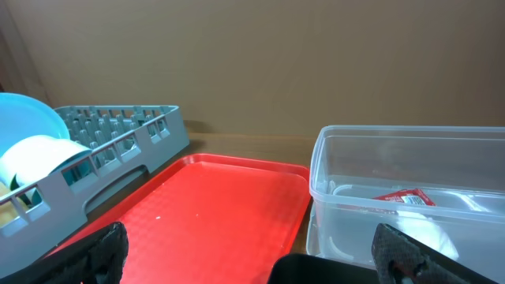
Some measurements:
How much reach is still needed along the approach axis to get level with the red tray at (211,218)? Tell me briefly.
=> About 232 mm.
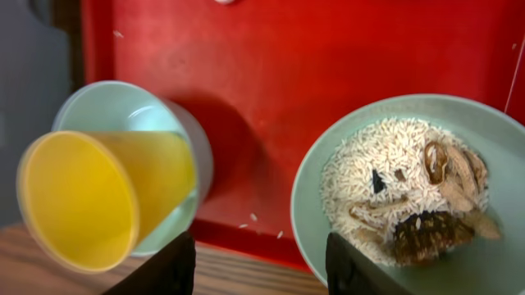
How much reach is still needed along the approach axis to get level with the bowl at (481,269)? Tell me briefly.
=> About 35 mm.
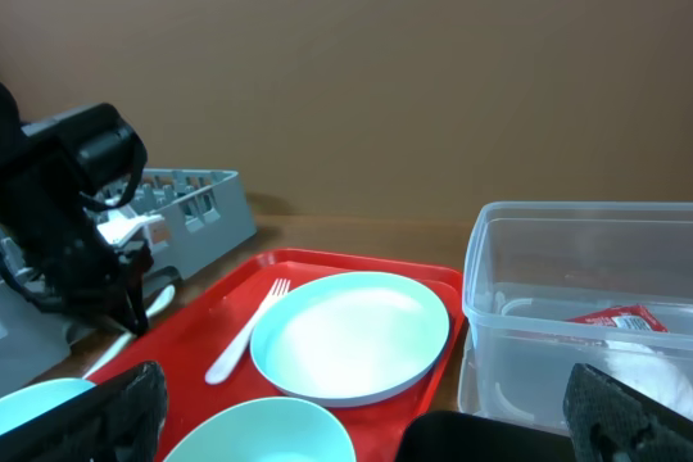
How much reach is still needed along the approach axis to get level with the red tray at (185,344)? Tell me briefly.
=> About 262 mm.
